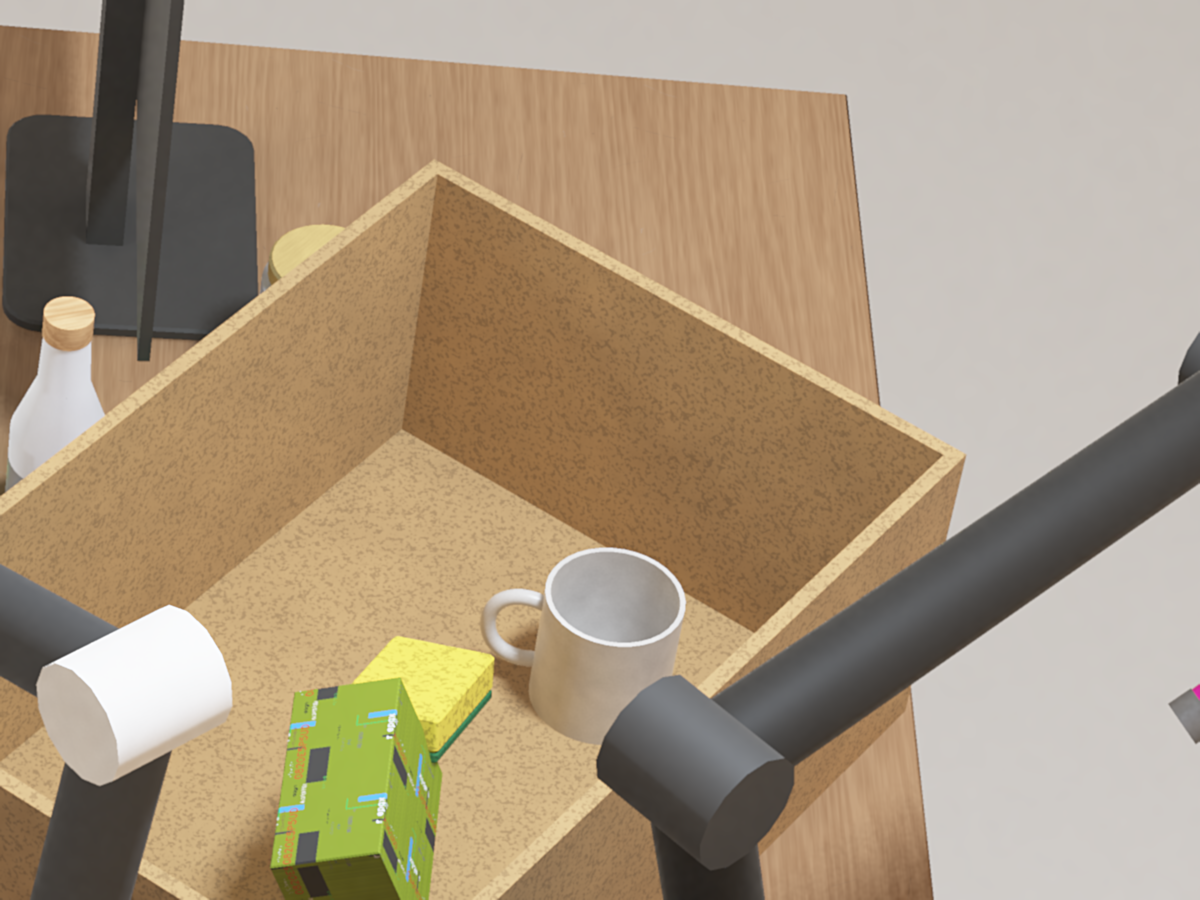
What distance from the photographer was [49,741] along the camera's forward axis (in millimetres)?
3185

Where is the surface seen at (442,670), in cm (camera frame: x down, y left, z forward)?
(12.7, 9.1, 301.9)

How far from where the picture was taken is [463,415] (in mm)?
3392

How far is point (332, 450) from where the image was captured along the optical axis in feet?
11.02

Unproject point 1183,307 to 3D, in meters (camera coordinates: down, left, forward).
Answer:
(-0.139, -0.570, 5.123)

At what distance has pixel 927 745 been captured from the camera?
4628 mm

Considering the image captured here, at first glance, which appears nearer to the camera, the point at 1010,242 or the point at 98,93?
the point at 98,93

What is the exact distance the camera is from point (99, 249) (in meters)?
3.52

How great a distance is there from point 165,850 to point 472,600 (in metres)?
0.30

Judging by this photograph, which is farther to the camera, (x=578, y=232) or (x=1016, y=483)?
(x=1016, y=483)

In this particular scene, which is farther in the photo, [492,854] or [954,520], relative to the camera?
[954,520]

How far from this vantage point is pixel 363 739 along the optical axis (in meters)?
2.91

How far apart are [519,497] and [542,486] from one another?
0.081 feet

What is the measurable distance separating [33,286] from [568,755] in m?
0.53

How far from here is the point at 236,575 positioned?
3313mm

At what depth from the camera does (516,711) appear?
325.5 centimetres

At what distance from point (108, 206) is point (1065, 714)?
1451 mm
